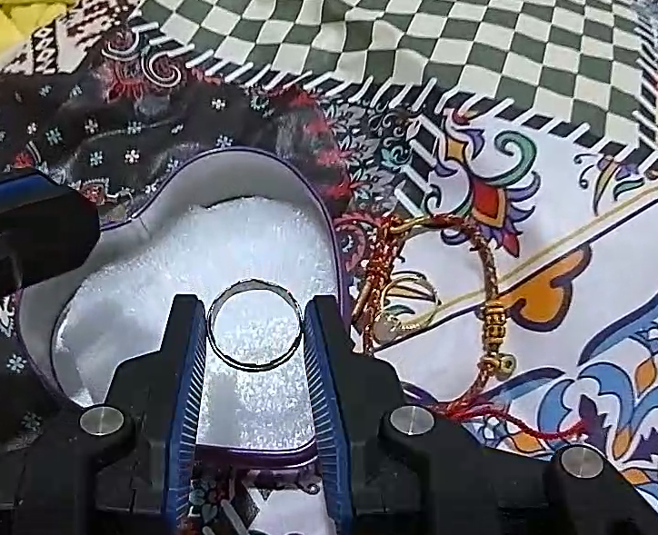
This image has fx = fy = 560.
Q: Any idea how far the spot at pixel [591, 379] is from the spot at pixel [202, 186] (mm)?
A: 141 millimetres
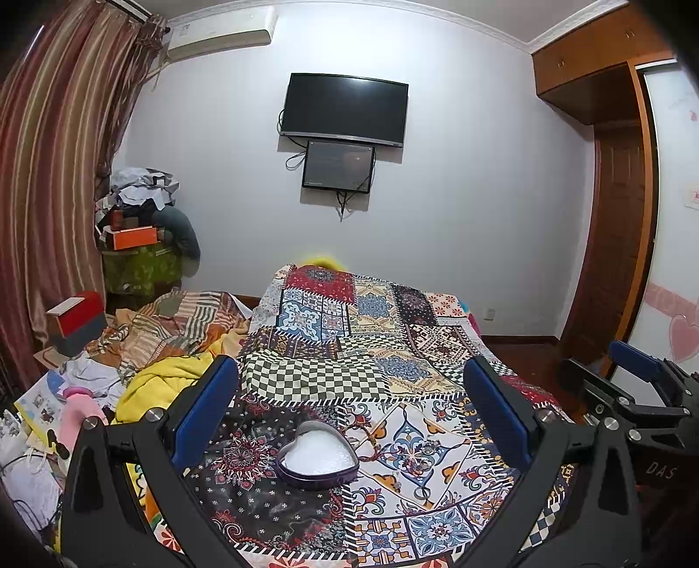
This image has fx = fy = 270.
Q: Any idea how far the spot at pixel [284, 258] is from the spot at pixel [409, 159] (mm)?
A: 1001 millimetres
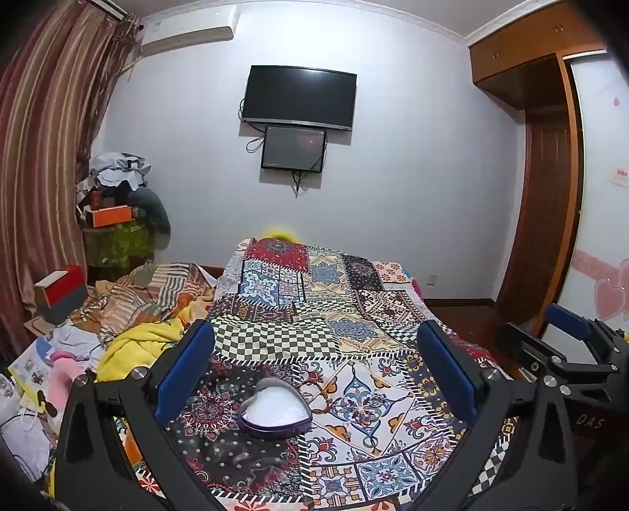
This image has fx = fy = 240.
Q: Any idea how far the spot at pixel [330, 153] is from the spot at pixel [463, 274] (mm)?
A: 1553 millimetres
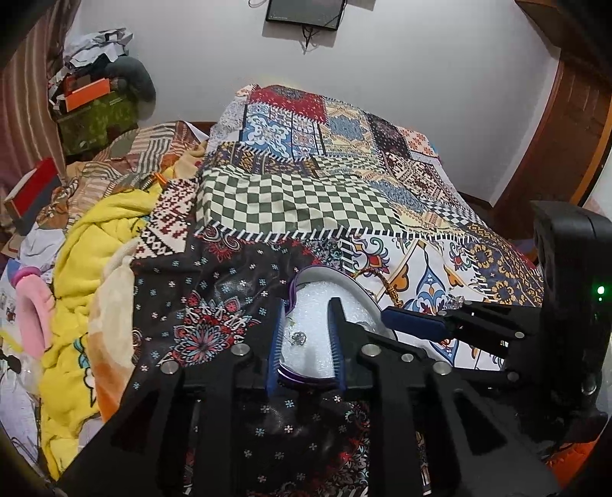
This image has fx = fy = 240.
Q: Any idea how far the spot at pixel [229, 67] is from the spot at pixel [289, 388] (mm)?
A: 1535 millimetres
